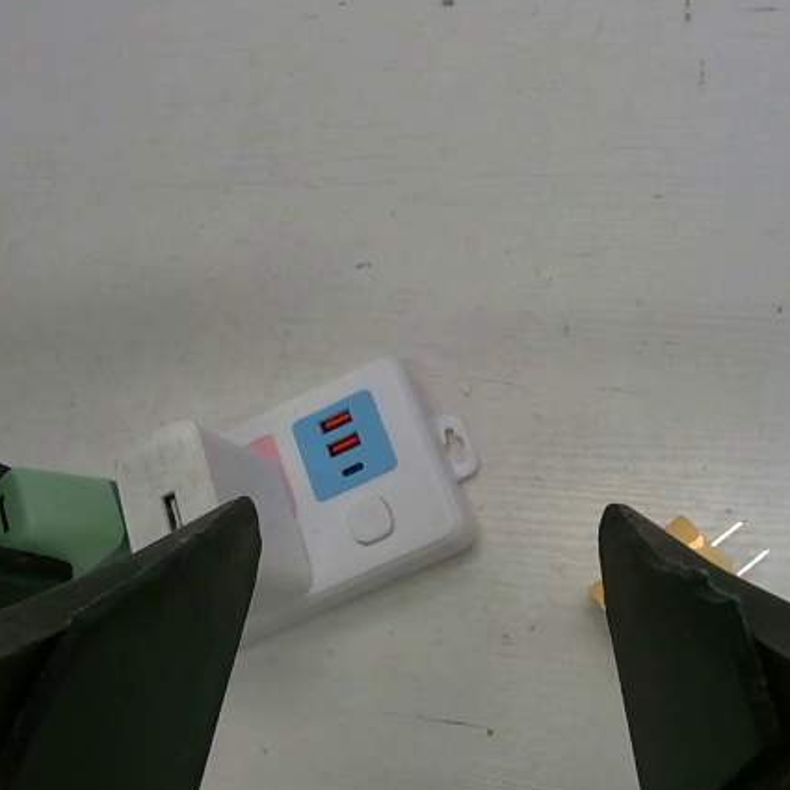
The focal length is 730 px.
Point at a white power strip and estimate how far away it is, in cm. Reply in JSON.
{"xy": [372, 467], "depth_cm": 26.9}
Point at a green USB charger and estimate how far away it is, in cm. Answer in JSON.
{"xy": [51, 513], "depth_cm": 22.0}
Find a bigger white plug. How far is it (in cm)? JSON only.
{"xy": [183, 471], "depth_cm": 22.4}
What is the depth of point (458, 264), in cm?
31.5
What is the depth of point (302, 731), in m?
0.283
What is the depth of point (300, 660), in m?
0.289
